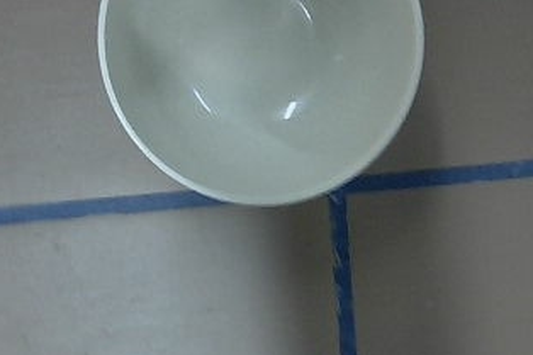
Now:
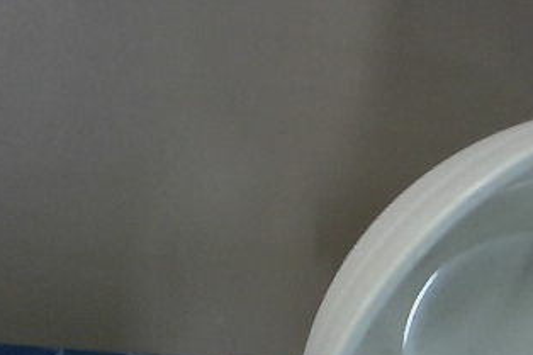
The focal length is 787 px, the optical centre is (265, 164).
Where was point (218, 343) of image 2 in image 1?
out of view
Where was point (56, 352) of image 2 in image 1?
[518, 165]
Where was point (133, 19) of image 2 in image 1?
[528, 9]
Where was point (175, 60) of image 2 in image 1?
out of view
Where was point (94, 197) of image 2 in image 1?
[523, 91]
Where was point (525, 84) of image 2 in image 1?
out of view
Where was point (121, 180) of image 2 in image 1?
out of view
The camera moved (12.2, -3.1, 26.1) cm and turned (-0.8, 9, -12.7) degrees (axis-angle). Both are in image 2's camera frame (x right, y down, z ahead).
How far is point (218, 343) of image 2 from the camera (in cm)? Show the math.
In image 1: out of view, so can't triangulate
Depth ≈ 20.7 cm
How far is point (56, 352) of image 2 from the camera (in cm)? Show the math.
In image 1: (518, 165)
Lens distortion: small
With the camera's turn undone = (518, 165) rotated by (0.8, -9, 12.7) degrees = (383, 194)
Shift in x = 383 − 56 = 327 px
Pixels from centre = 383 − 265 = 118 px
Depth = (focal length × move right − pixels from centre × move ahead) ÷ shift = (787 × 12.2 − 118 × 26.1) ÷ 327 = (9601.4 − 3079.8) ÷ 327 = 6521.6 ÷ 327 = 19.9 cm
